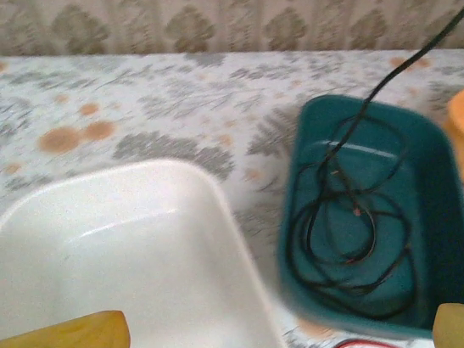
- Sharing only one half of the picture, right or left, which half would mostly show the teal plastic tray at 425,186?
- Right
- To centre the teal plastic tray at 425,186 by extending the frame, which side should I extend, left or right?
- Right
